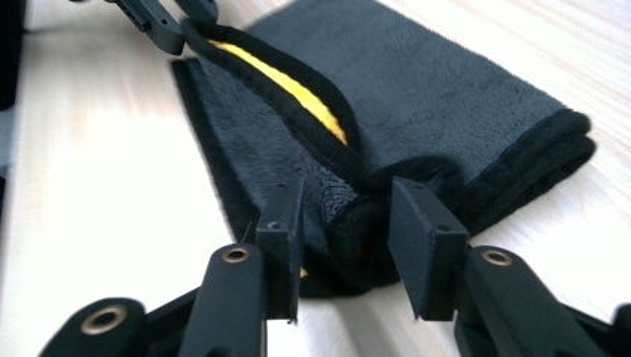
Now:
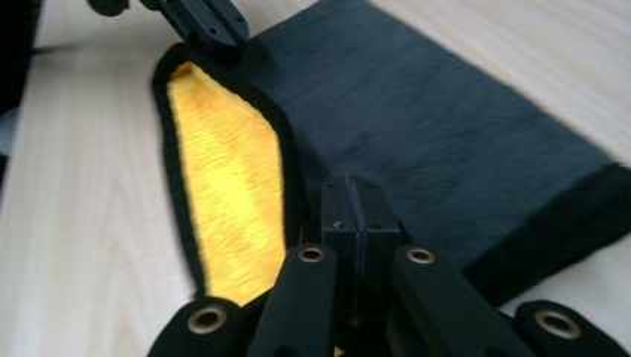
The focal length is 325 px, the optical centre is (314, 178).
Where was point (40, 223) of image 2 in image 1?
[56, 184]
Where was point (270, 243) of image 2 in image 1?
hidden
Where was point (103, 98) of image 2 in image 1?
[102, 74]
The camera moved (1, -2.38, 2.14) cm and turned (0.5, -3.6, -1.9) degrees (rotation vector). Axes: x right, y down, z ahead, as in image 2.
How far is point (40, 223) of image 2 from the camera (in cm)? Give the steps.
Same point in image 1: (56, 184)
Lens distortion: small
Without the rotation = (56, 184) rotated by (-0.5, 3.6, 1.9) degrees = (88, 179)
Shift in x = 88 - 40 = 48 px
Pixels from centre = 88 - 314 = -226 px
Depth = (focal length * move right - pixels from centre * move ahead) / shift = (325 * 1 - (-226) * 2.14) / 48 = (325 - (-483.64)) / 48 = 808.64 / 48 = 16.8 cm
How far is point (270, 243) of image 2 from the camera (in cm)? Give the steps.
Same point in image 1: hidden, so can't triangulate
Depth ≈ 11.6 cm
